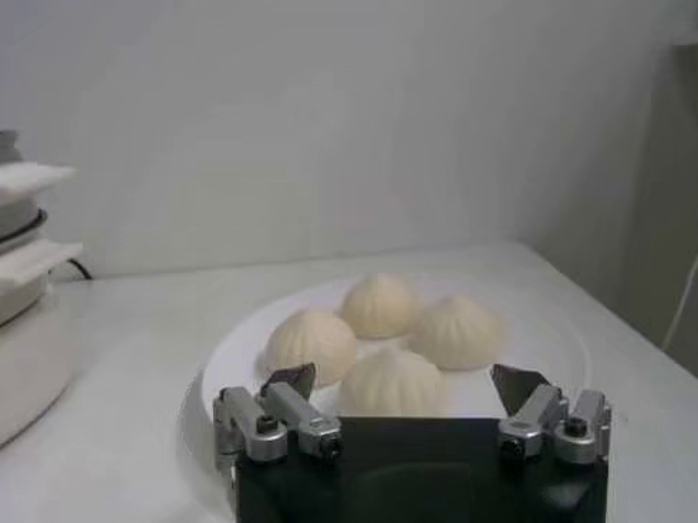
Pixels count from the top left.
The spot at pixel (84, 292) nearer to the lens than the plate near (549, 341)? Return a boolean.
False
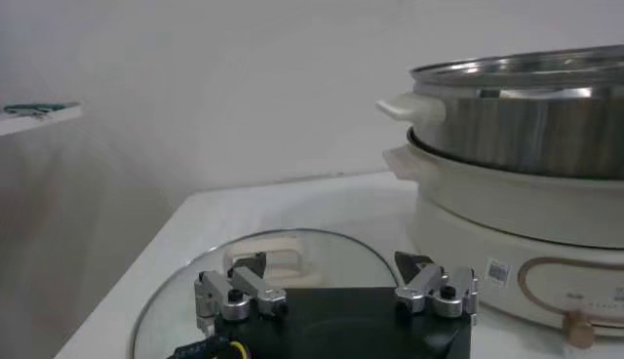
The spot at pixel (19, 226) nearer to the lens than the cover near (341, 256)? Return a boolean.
False
